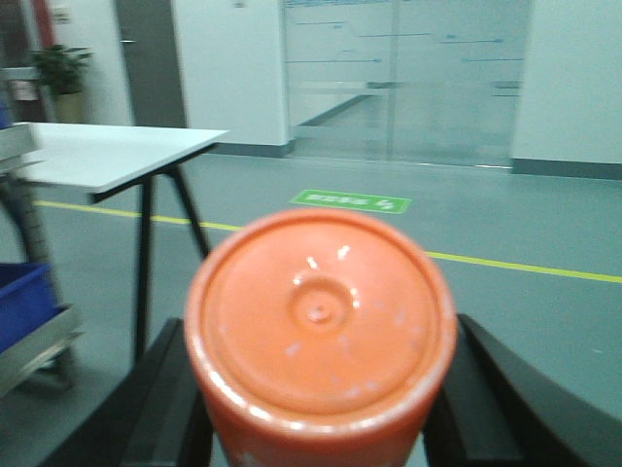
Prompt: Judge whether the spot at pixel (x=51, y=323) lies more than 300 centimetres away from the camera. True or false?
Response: false

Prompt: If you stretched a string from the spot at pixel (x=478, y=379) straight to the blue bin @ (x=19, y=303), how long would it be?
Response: 138 centimetres

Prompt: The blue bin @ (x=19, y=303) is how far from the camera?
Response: 123 centimetres

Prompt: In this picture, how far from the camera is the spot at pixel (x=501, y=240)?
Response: 238 centimetres

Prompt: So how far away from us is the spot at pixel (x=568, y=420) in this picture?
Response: 7 centimetres

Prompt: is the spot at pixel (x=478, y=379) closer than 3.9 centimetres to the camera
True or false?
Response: false

